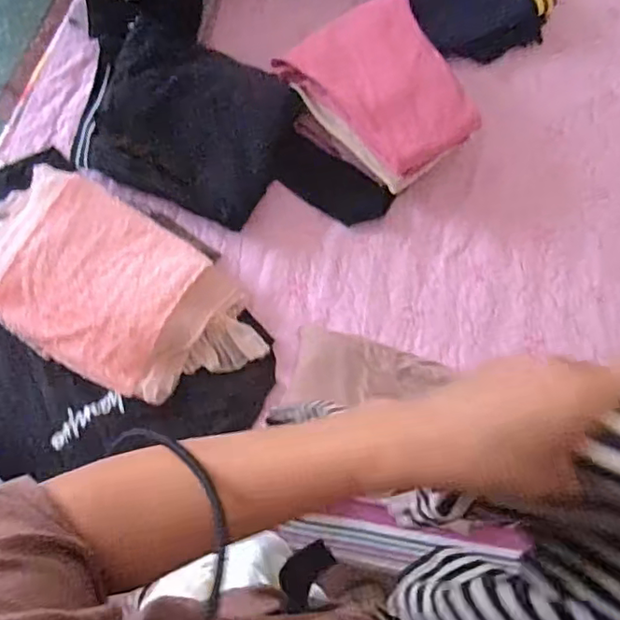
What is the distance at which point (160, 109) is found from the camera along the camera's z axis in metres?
0.927

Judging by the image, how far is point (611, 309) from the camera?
38.47 inches

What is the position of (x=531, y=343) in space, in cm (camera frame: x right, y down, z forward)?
(33.6, 5.1, 93.1)

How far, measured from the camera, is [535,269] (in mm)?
981

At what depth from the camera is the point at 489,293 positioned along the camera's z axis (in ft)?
3.132

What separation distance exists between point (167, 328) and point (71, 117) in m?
0.430

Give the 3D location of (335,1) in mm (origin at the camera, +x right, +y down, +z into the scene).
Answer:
(48, -615, 1185)

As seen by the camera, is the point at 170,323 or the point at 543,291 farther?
the point at 543,291

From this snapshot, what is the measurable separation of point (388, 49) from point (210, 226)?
1.276ft

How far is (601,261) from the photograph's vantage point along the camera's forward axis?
0.996 m

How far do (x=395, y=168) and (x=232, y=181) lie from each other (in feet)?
0.845

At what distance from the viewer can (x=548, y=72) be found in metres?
1.119

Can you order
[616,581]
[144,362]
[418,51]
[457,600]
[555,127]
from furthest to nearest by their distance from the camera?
[555,127] → [418,51] → [144,362] → [457,600] → [616,581]

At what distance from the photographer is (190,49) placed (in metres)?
0.967

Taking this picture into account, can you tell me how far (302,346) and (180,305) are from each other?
0.195 m

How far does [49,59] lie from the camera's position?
102.4cm

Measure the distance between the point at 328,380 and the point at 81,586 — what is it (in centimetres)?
60.8

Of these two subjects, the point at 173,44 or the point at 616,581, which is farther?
the point at 173,44

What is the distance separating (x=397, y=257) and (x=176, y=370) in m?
0.395

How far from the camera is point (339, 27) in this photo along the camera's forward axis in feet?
3.101

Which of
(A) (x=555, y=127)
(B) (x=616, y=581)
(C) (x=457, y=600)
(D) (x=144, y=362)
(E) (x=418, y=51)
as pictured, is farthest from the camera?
(A) (x=555, y=127)

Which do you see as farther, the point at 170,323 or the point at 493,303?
the point at 493,303

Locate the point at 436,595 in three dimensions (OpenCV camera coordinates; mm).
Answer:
(100, 229, 479)
